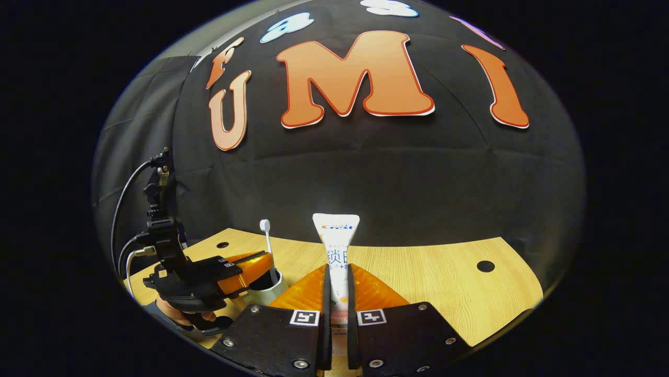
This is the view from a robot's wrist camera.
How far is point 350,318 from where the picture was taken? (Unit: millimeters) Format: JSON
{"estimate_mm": 71}
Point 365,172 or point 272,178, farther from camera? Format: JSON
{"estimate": "point 272,178"}
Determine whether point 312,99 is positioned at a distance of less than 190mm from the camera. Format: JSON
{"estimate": false}
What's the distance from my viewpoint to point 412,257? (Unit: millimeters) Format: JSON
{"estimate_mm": 413}
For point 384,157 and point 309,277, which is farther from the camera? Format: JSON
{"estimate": "point 384,157"}
